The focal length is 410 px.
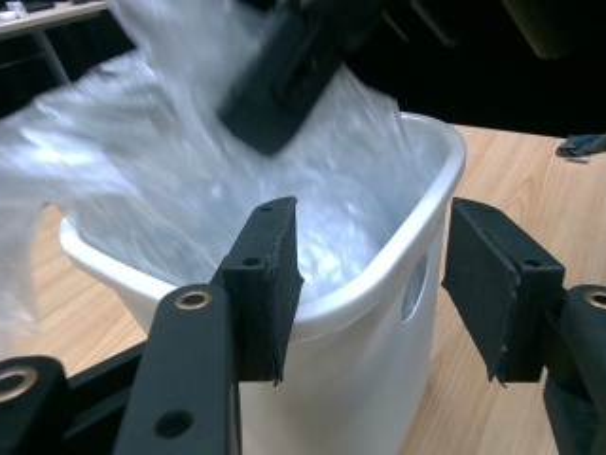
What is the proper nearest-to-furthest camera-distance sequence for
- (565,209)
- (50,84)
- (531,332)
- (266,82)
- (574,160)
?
(531,332)
(266,82)
(565,209)
(574,160)
(50,84)

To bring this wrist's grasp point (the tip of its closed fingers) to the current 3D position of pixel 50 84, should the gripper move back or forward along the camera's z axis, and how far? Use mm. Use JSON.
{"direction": "forward", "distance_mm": 1831}

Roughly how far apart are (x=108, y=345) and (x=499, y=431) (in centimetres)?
26.8

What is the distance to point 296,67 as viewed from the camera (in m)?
0.125

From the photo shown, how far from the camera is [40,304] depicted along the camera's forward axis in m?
0.366

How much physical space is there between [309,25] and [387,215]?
0.099 meters

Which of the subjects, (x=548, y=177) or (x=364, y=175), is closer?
(x=364, y=175)

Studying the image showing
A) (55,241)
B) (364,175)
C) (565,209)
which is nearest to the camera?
(364,175)

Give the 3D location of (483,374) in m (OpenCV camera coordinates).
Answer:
(0.110, 0.089, 0.240)

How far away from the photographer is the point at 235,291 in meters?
0.077

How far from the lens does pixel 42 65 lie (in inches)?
74.61

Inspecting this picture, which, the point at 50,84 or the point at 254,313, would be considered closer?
the point at 254,313

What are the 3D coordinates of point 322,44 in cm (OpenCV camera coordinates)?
(0.6, -5.5, 12.4)

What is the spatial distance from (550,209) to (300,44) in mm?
322

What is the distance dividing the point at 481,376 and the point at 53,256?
397 mm

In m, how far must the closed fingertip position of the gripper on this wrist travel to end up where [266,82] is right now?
0.057

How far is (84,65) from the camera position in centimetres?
205.1

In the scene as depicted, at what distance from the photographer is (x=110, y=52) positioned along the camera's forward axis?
2.128 meters

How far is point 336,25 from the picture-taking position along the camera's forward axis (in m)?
0.121

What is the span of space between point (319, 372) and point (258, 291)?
56 millimetres

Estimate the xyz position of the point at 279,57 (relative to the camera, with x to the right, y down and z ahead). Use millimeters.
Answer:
(-7, -50, 122)

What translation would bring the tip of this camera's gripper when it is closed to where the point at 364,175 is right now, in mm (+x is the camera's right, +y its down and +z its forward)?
(9, -27, 82)

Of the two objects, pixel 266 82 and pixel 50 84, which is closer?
pixel 266 82

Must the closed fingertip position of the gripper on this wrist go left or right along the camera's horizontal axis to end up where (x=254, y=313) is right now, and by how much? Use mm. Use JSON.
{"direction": "left", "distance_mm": 29}

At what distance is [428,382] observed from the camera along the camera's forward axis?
0.242 m

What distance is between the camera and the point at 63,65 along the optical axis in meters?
1.968

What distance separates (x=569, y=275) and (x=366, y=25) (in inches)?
10.37
